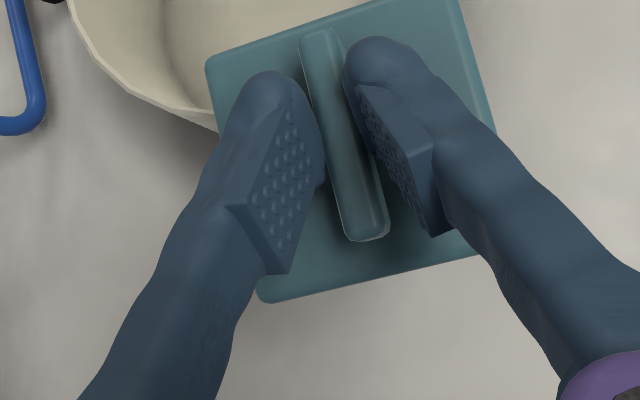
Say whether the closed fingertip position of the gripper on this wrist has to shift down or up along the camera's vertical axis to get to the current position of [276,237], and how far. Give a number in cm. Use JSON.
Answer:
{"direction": "down", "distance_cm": 2.9}

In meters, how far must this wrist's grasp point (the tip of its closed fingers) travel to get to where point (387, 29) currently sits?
0.029

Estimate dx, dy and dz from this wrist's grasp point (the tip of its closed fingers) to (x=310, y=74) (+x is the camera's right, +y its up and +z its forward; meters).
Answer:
(-0.006, 0.007, -0.001)

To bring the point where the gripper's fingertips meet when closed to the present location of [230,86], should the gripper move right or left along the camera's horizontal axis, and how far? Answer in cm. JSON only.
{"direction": "left", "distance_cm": 2.8}

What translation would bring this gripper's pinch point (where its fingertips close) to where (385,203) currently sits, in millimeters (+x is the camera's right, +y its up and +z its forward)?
(13, -23, 5)

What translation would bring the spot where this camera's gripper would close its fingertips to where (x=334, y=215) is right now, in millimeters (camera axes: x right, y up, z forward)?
(0, -26, 12)

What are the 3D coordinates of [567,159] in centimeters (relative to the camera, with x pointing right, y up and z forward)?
(10.3, 1.7, 23.5)

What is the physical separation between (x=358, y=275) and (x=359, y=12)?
0.069 meters

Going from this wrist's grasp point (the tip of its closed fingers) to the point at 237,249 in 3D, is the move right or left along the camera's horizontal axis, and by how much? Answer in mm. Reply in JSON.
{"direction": "left", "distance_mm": 19}

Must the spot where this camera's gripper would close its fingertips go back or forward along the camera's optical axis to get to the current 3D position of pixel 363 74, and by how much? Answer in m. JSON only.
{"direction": "back", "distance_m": 0.019}

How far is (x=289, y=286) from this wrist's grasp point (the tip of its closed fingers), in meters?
0.048

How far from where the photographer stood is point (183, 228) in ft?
0.337

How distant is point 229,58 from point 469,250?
3.24 inches

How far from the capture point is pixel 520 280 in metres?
0.075

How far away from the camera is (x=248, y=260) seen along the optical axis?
0.354 feet

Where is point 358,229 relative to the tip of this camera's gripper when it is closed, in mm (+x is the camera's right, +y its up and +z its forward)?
(5, -29, -6)

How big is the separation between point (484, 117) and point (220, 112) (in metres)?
0.070

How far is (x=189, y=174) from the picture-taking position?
0.279 m

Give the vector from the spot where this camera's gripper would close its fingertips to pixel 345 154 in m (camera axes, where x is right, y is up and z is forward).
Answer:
(0.002, -0.012, -0.005)

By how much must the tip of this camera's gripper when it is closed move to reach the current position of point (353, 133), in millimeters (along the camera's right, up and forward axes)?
(4, -7, -5)
